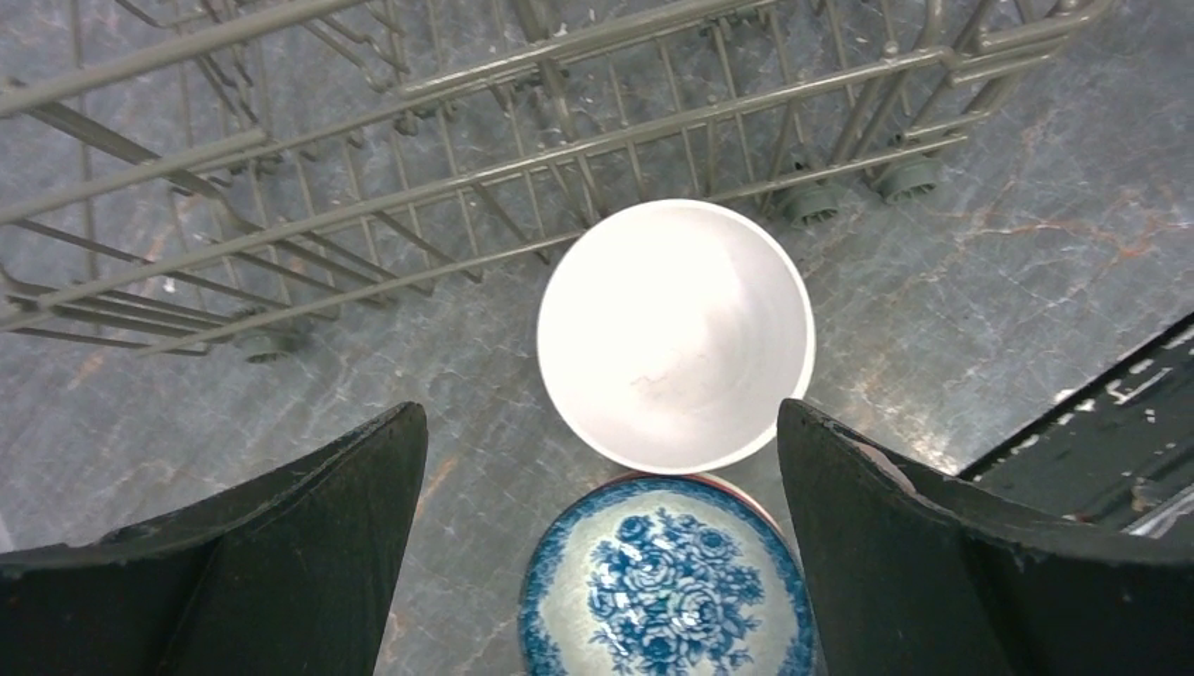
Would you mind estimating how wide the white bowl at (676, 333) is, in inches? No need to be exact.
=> ~4 in
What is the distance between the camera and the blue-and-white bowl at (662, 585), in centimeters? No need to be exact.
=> ~29 cm
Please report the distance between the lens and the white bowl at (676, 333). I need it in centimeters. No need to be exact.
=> ~29 cm
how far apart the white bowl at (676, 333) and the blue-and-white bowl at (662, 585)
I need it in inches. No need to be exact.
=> ~5 in
